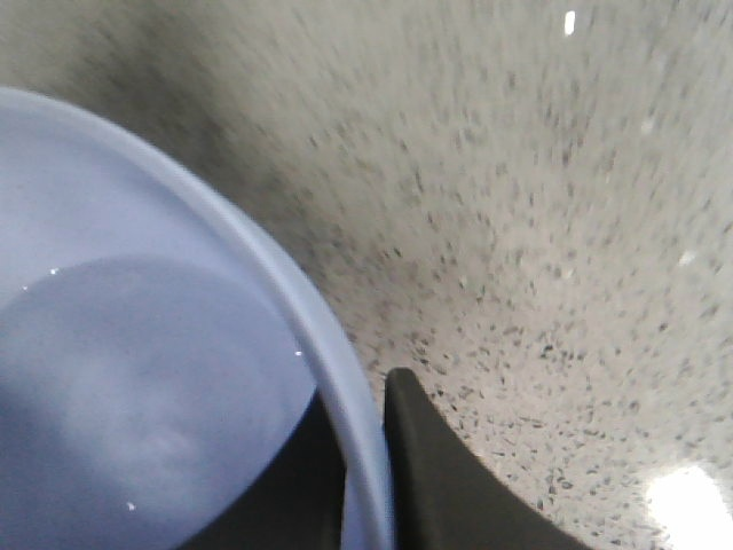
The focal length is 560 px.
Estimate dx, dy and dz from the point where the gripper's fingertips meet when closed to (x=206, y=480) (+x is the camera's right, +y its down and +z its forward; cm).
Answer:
(-4.5, 2.7, 3.4)

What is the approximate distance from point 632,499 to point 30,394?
0.175 meters

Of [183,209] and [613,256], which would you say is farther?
[613,256]

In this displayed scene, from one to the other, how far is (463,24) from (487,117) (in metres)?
0.031

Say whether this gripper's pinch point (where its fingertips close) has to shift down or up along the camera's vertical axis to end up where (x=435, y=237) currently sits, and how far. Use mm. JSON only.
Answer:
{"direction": "up", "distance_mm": 40}

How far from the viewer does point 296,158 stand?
0.615ft

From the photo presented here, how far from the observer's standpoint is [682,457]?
168mm

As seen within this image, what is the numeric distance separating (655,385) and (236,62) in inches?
6.66

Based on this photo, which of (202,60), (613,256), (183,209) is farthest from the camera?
(202,60)

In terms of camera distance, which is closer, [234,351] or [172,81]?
[234,351]

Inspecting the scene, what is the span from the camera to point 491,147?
0.179 m

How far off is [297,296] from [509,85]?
0.317 feet

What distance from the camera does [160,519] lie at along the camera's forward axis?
0.151 meters

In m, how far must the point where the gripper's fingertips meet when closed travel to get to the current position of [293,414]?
0.037

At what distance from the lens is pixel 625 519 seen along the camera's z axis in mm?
169

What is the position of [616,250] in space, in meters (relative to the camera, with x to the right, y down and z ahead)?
(0.075, -0.004, 0.173)

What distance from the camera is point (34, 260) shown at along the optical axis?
0.152m

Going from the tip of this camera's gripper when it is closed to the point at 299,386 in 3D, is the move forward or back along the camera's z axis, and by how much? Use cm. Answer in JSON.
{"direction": "forward", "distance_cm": 3.0}

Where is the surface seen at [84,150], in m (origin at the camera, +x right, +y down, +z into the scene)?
(-0.067, -0.026, 0.132)

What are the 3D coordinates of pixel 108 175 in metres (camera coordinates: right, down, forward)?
(-0.063, -0.021, 0.136)

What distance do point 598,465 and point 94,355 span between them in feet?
0.491

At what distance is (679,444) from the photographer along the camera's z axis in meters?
0.168

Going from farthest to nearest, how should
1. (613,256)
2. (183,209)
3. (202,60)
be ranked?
(202,60) > (613,256) > (183,209)

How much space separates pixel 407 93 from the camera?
18.4cm

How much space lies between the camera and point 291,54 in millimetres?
189

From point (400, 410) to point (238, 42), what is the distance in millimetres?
148
